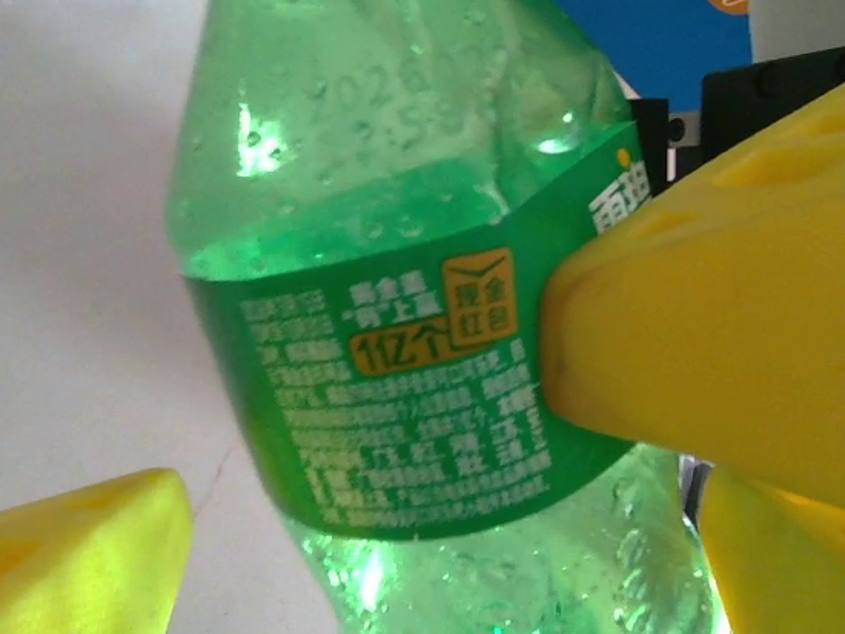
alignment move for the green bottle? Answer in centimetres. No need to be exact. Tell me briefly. Translate 0cm to the left and 6cm up.
